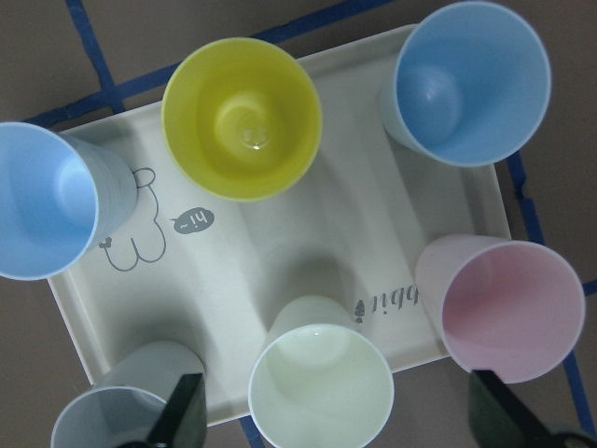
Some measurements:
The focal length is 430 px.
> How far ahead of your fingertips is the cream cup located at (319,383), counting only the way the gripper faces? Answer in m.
About 0.131 m.
